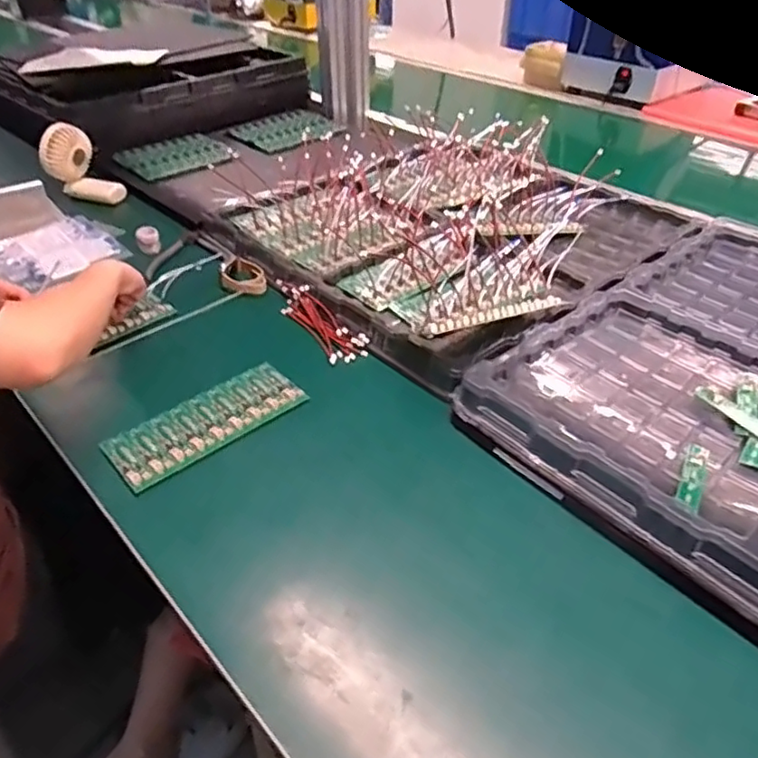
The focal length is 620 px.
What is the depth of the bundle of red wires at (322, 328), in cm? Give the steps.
Edge pixels: (275, 279), (366, 356)
Real span ~ 14.7 cm
Span in pixels = sqrt((366 - 275)**2 + (356 - 279)**2) = 119 px
Depth = focal length * real span / span in pixels = 620 * 14.7 / 119 = 76.6 cm
